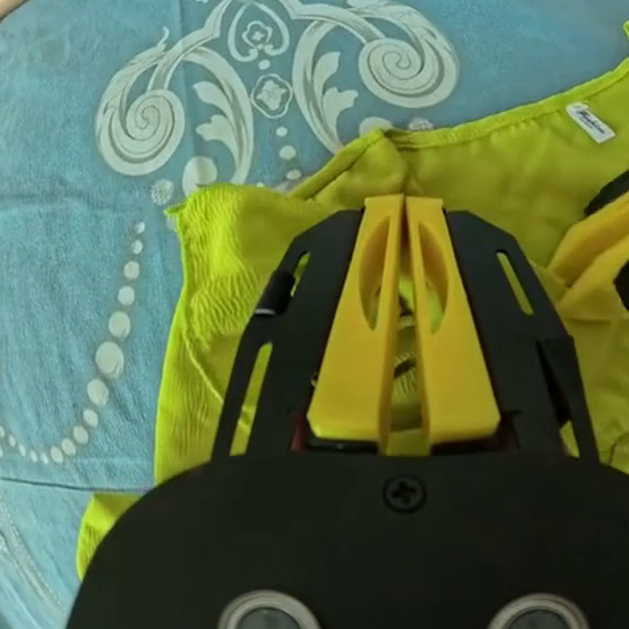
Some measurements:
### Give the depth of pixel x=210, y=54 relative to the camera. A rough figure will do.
20 centimeters.

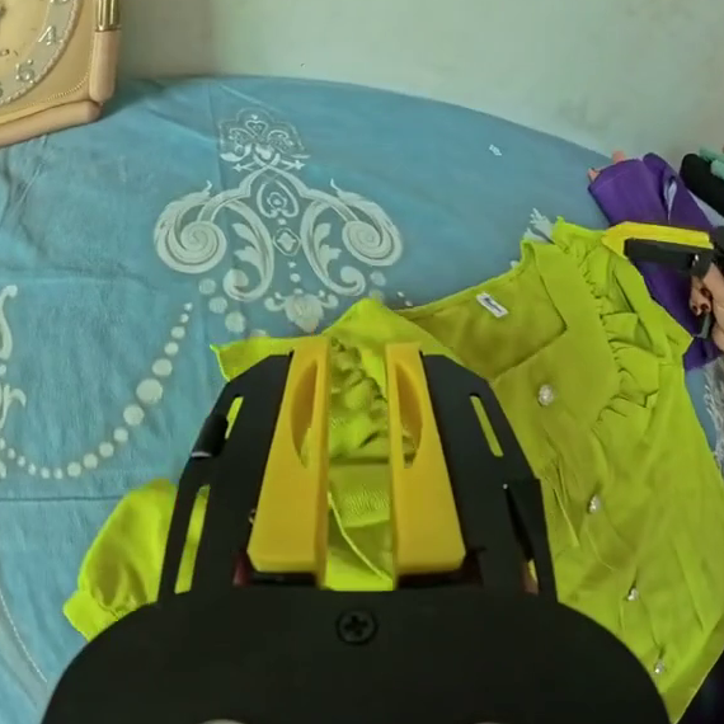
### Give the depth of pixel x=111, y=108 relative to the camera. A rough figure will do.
31 centimeters.

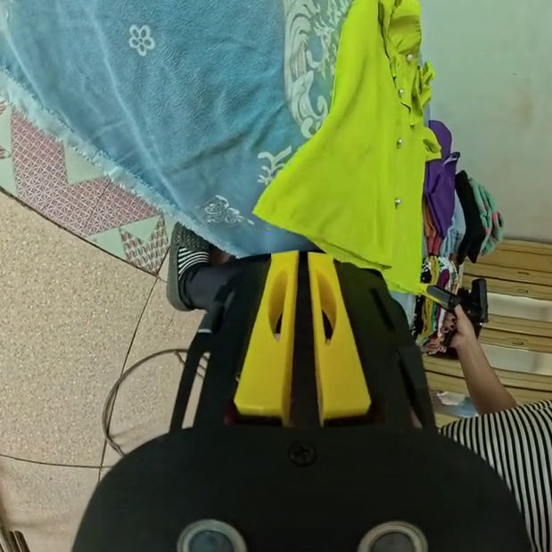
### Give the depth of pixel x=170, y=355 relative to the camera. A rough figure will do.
68 centimeters.

